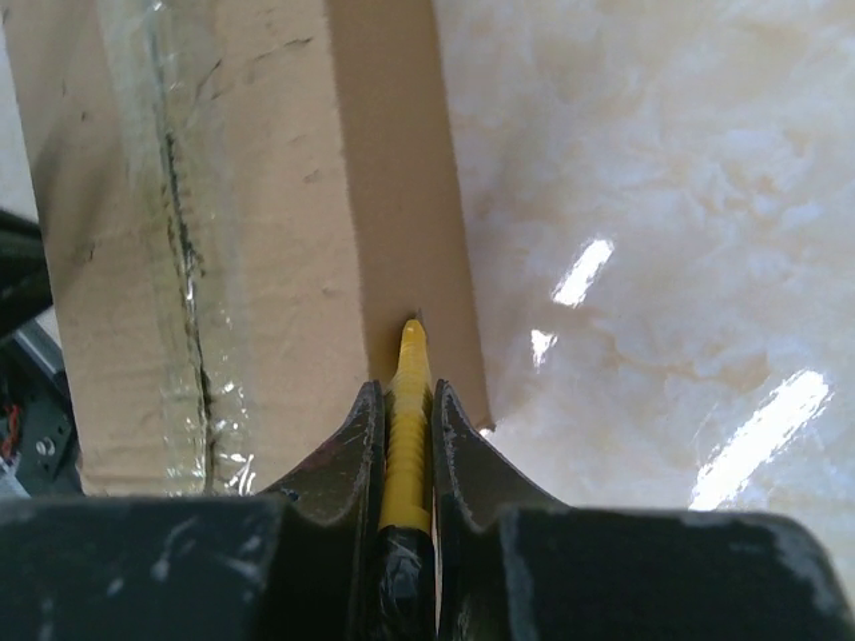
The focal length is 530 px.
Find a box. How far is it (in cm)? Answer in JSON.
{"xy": [245, 172], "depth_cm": 18.6}
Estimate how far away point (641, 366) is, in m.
0.231
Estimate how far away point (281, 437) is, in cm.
19.0
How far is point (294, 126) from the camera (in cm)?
17.3
